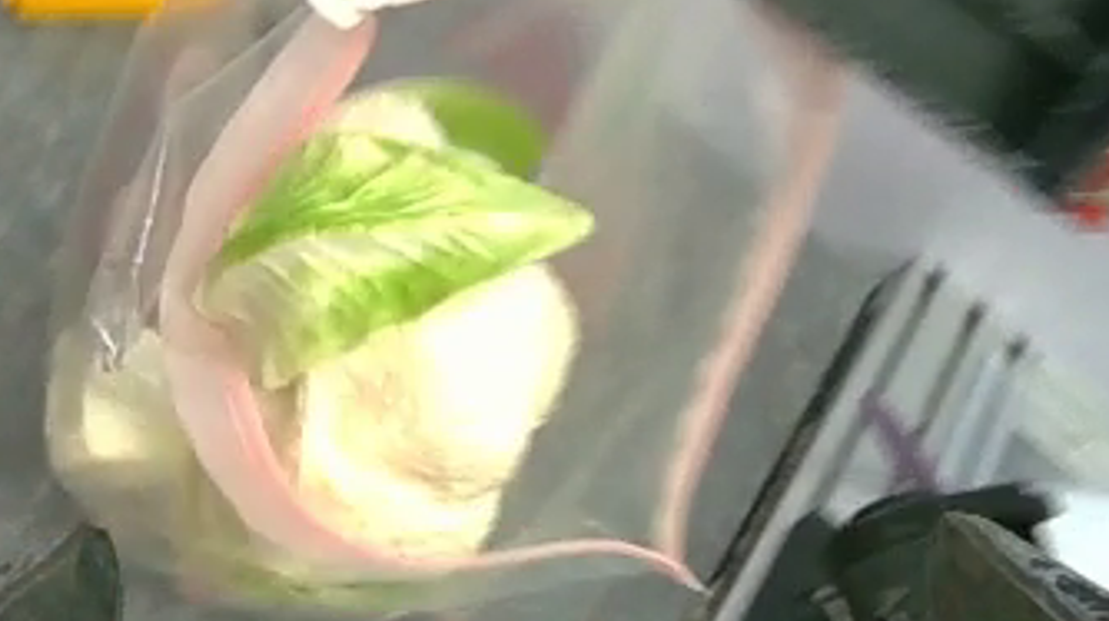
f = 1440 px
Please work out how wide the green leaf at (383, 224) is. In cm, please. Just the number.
3.7
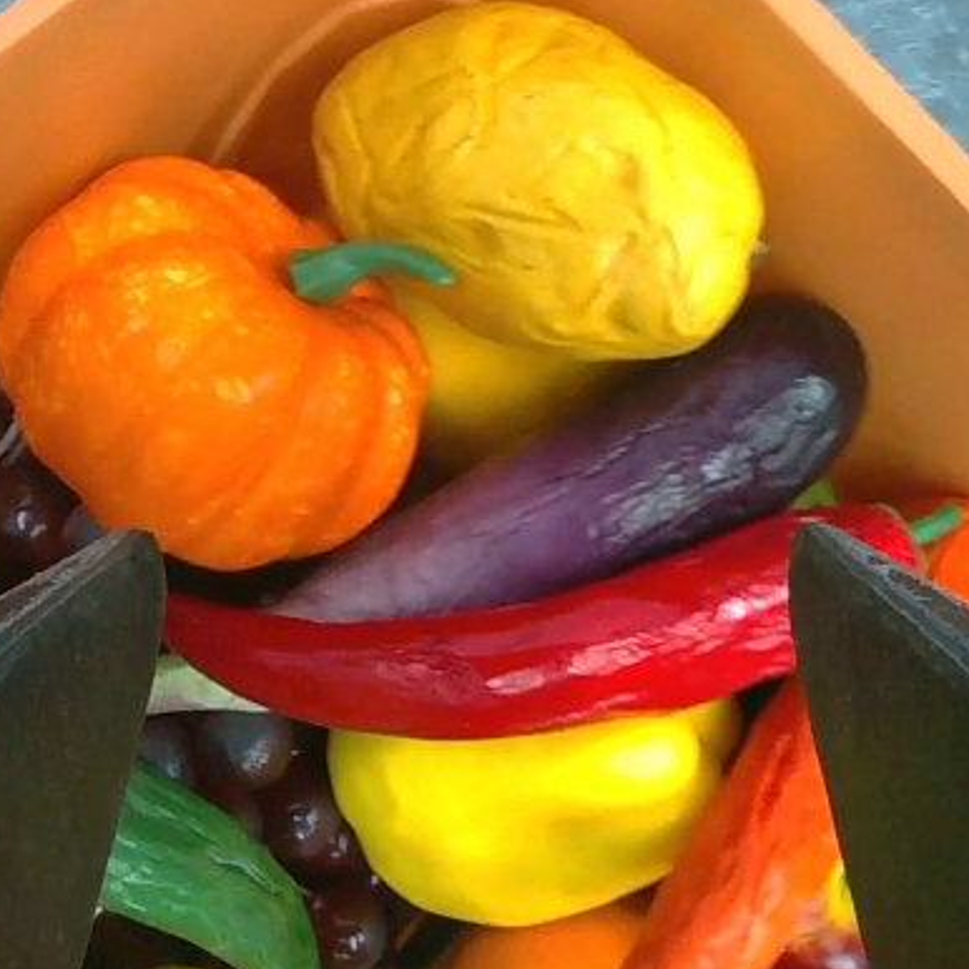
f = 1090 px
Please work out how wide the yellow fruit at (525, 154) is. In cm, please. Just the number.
5.9
